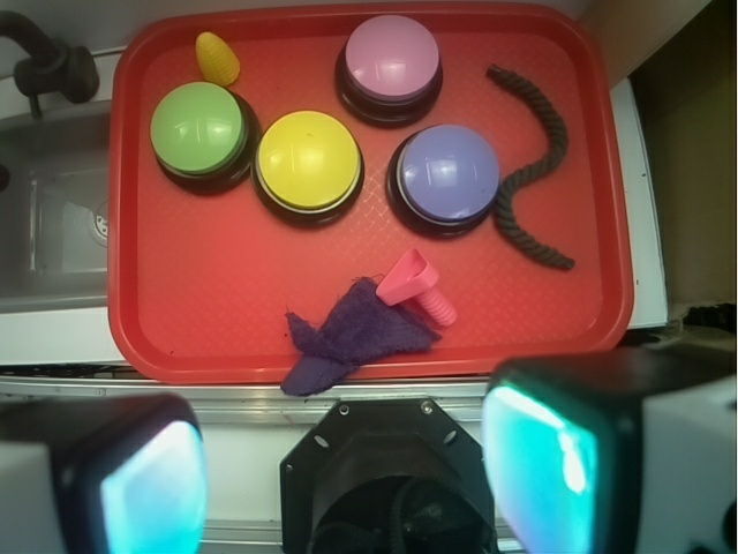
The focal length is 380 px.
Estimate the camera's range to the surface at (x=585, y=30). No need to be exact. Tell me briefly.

12 inches from the camera.

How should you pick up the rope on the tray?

Pinch it across its width.

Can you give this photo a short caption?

Colorful objects on a red tray

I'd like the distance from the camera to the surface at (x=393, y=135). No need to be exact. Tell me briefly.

12 inches, roughly.

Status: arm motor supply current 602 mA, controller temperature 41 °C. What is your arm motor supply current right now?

The arm motor supply current is 602 mA.

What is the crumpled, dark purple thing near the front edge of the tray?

It is a piece of cloth.

